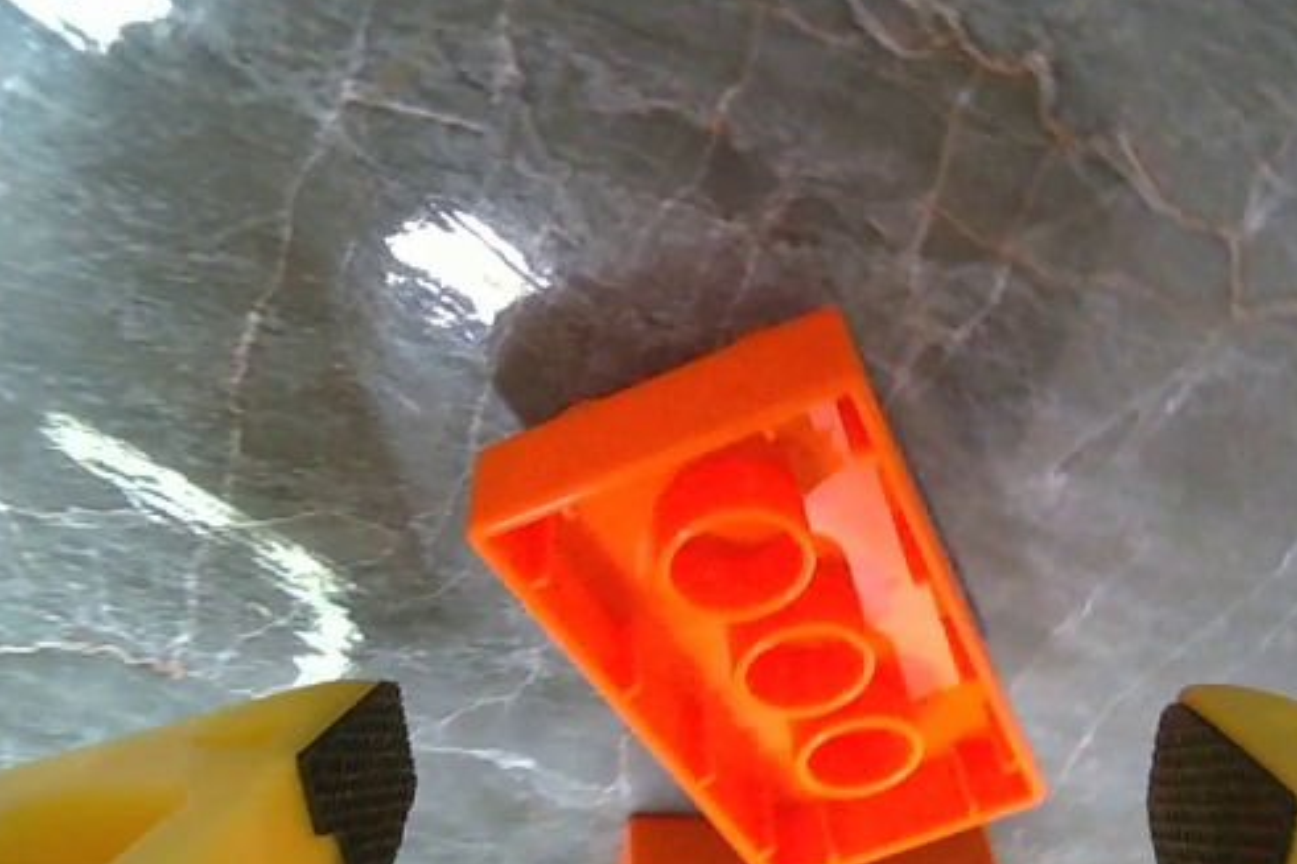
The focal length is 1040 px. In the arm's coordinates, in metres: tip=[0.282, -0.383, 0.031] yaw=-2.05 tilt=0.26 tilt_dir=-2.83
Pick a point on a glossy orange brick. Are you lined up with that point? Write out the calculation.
Glossy orange brick: pixel (717, 532)
Going straight down, the gripper lands at: (772, 702)
Gap right in the image ≈ -0.003 m
Gap up in the image ≈ 0.017 m
Image right, in the arm's axes = (cos(yaw), sin(yaw)) = (cos(-2.05), sin(-2.05)) = (-0.461, -0.887)
Image up, in the arm's axes = (-sin(yaw), cos(yaw)) = (0.887, -0.461)
Move = gap right * image right + gap up * image up = -0.003 * (-0.461, -0.887) + 0.017 * (0.887, -0.461) = (0.016, -0.005) m
Goal = tip + move = (0.282, -0.383) + (0.016, -0.005) = (0.298, -0.388) m
Length of the move = sqrt(0.016^2 + (-0.005)^2) = 0.017 m
Lined up (within 0.02 m)? 0.017 < 0.02, so yes
